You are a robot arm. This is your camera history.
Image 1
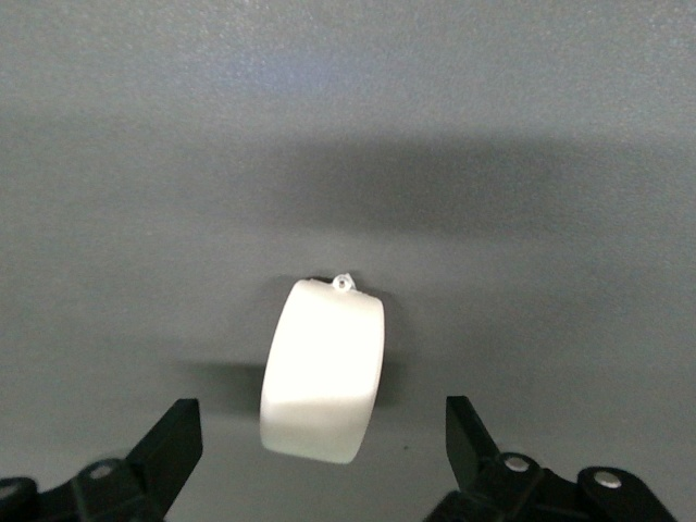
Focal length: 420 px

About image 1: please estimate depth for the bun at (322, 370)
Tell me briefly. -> Approximately 13.8 centimeters.
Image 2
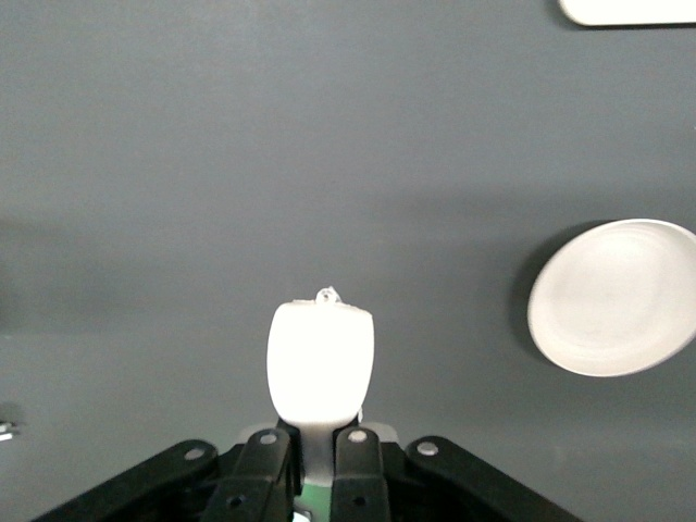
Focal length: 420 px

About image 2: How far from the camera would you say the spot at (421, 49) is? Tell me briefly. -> Estimated at 40.1 centimeters.
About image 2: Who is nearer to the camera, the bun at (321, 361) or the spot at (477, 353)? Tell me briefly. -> Looks like the bun at (321, 361).
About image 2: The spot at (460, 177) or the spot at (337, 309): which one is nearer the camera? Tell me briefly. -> The spot at (337, 309) is closest.
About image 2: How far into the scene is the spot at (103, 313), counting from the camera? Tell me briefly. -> The depth is 53.2 centimeters.
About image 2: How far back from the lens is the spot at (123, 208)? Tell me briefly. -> Estimated at 47.6 centimeters.
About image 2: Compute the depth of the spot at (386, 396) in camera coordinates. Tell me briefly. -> Looks like 56.2 centimeters.
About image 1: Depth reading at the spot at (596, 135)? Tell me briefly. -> Depth: 13.5 centimeters.
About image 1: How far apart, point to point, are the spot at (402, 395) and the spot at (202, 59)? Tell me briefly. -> It comes to 14.4 centimeters.
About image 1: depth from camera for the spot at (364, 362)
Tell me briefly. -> About 14.0 centimeters.
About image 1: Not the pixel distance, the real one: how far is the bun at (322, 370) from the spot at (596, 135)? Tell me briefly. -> Straight line: 11.7 centimeters.
